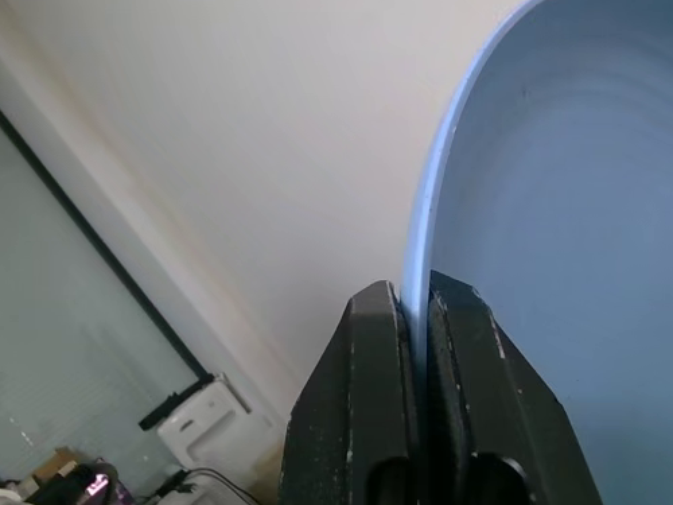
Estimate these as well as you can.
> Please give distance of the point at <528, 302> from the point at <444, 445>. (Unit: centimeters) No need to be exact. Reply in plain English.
Measured in 3D, the distance from the point at <528, 302> to the point at <444, 445> is 7 centimeters.
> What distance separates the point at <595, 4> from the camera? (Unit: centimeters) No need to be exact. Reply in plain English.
The distance from the camera to the point at <595, 4> is 13 centimeters.
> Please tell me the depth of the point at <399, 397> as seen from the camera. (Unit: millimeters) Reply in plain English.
In camera coordinates, the point at <399, 397> has a depth of 65 millimeters.
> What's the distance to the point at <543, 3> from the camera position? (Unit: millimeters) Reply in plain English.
The point at <543, 3> appears at a camera distance of 117 millimeters.
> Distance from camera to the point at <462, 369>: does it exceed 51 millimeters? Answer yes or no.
Yes
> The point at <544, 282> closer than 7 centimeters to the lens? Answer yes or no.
No
